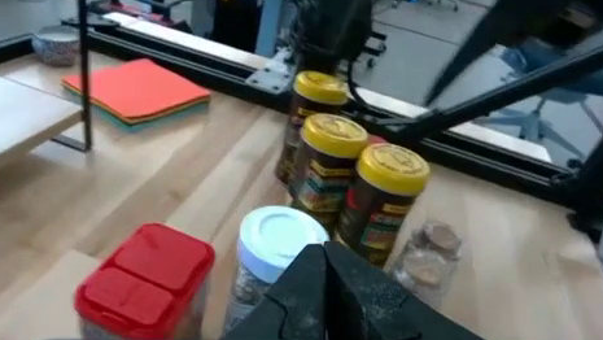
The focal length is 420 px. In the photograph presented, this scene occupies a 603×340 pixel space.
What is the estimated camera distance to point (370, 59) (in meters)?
3.135

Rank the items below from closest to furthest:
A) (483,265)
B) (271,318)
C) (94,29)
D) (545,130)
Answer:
1. (271,318)
2. (483,265)
3. (94,29)
4. (545,130)

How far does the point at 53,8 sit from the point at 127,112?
10.849 ft

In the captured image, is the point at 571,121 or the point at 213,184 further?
the point at 571,121

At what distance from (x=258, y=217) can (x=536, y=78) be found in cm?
39.9

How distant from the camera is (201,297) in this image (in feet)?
0.730

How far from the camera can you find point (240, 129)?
50.6 centimetres

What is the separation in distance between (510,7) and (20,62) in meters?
0.555

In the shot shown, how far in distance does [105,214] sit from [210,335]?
14.2cm

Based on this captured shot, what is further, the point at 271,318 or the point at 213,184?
the point at 213,184

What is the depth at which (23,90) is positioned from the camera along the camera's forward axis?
382 millimetres

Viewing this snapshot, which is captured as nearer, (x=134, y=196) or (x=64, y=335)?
(x=64, y=335)

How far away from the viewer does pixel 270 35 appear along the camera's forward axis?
2.199m

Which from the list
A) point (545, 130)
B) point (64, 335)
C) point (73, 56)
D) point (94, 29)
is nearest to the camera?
point (64, 335)

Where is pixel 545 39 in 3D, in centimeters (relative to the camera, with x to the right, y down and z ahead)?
(14.1, -7.6, 25.3)

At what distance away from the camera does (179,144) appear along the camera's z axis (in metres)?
0.447

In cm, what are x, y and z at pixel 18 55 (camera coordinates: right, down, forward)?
(-36.9, -15.0, 53.0)

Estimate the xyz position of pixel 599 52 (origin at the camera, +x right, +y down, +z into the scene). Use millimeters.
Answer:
(304, -119, 445)

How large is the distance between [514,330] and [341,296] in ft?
1.052

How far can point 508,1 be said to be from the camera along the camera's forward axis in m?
0.218

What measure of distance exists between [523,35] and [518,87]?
274 millimetres

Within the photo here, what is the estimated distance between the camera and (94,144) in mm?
411

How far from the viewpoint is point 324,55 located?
1.672ft
